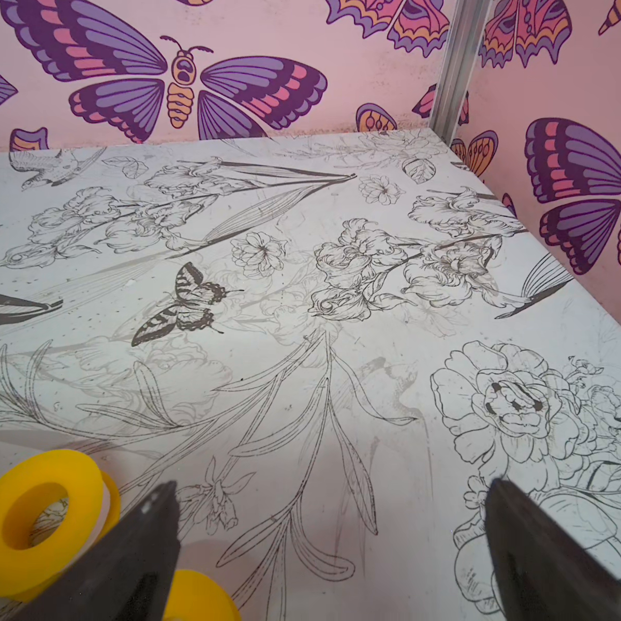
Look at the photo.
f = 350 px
Question: how much to move the arm left or right and up or down so it lines up with the spool at (9, 567)
Roughly is fine. Reply in plain English.
Answer: Along its own axes, the gripper should go toward the spool at (9, 567) by 14 centimetres to the left and 8 centimetres down.

Question: how far till the fingertips are even with the spool at (9, 567)
Roughly is fine. Reply in plain English.
Answer: The axial distance from the jaws to the spool at (9, 567) is 3 centimetres.

